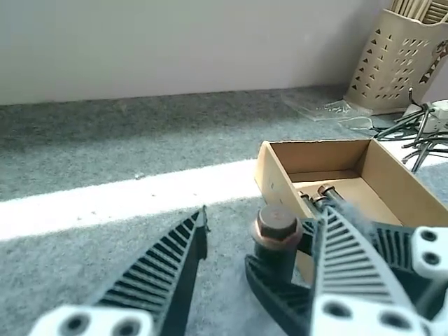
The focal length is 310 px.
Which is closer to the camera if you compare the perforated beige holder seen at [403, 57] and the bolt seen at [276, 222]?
The bolt
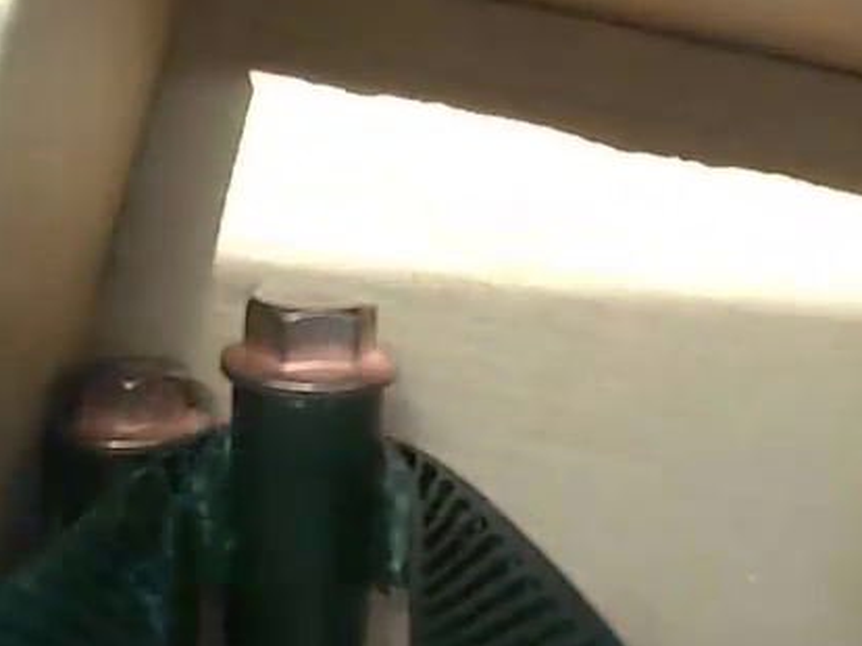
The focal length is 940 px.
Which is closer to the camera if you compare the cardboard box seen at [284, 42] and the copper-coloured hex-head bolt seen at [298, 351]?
The copper-coloured hex-head bolt
